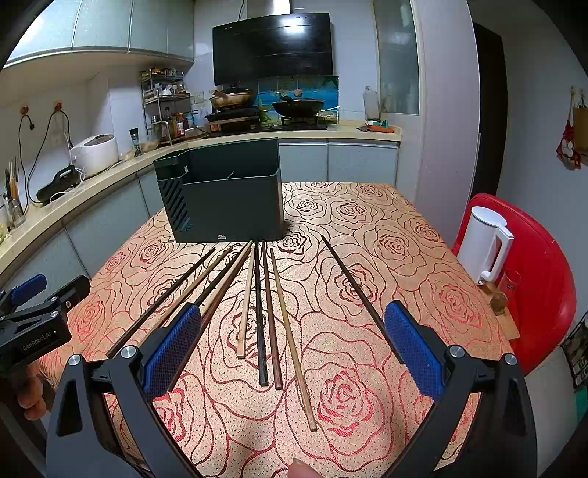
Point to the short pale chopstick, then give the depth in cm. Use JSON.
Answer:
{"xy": [245, 305], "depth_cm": 26.1}

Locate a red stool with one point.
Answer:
(543, 279)

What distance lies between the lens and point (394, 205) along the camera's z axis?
0.48 metres

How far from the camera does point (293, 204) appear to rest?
1.660 ft

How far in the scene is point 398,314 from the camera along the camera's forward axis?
9.7 centimetres

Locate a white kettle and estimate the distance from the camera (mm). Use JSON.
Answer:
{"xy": [481, 246], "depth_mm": 494}

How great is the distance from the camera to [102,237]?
62.5 centimetres

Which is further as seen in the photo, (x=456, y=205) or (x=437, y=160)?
(x=456, y=205)

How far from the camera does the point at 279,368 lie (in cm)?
19.1

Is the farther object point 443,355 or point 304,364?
point 304,364

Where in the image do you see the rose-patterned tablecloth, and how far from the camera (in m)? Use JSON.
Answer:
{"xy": [367, 228], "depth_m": 0.405}

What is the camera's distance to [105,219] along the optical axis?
0.64 m

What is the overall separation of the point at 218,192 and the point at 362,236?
25.2cm

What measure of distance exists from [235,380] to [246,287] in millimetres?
129

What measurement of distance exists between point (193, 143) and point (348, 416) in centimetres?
137.4

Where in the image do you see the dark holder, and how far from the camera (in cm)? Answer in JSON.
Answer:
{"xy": [224, 205], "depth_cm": 35.0}

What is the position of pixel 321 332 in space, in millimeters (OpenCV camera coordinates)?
(31, 97, 226)

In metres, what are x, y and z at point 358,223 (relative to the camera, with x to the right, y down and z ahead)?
(0.128, -0.035, 0.421)

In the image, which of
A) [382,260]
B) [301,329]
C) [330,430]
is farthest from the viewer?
[382,260]

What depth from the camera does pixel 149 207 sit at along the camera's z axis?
0.91 m

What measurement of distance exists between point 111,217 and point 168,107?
3.389 ft

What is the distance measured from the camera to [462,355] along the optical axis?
5.9 centimetres
